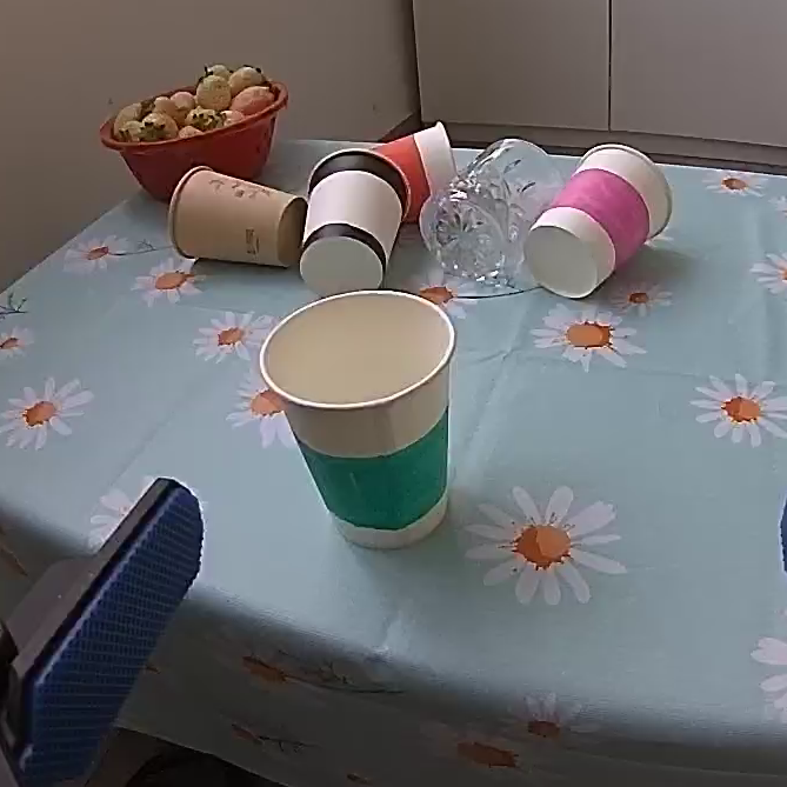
[request] If you stood where the camera is, facing the same way, which way, right or left, would you turn your head to look straight at the tan cup near (x=217, y=215)?
[reply] left
[request] Which direction, right or left, should a viewer glance to move from the pink-sleeved cup near (x=615, y=200) over to the black-banded white cup near (x=354, y=194) in this picture?
[reply] left
[request] Which image half, left or right, should the arm drop a lid in so it is on the other side from the pink-sleeved cup near (x=615, y=200)?
[reply] left
[request] If the tan cup near (x=217, y=215) swapped spots with whatever lies at the centre of the frame, would the tan cup near (x=217, y=215) head right or left?
[reply] right
